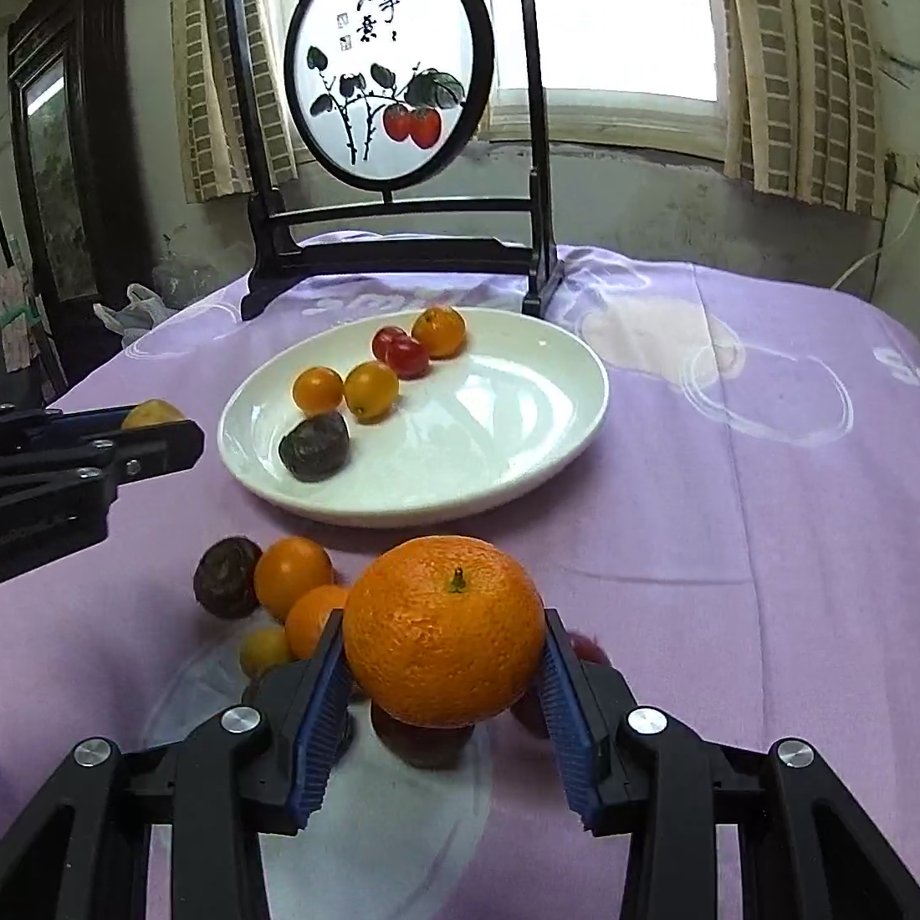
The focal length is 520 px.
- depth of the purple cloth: 23.6 centimetres.
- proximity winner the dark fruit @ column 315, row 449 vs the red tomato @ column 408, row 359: The dark fruit.
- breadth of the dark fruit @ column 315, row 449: 4.2 centimetres.
